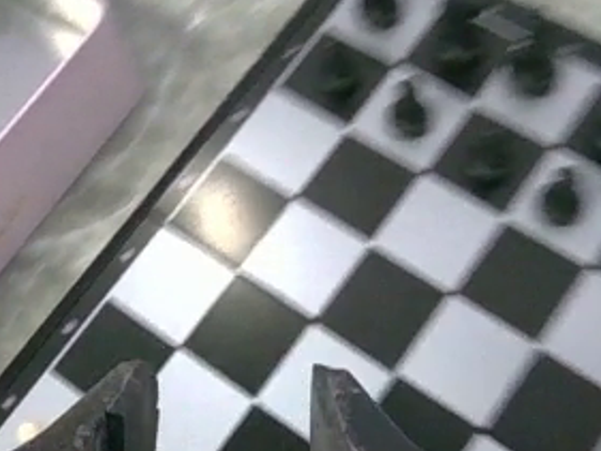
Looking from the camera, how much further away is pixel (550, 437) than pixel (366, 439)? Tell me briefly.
I'd say 167 millimetres.
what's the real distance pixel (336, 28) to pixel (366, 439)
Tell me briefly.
roughly 257 millimetres
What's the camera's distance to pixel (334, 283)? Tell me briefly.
The camera is 308 millimetres from pixel (334, 283).
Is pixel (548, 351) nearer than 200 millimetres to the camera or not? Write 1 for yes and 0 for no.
0
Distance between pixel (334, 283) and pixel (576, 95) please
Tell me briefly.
That's roughly 107 millimetres.
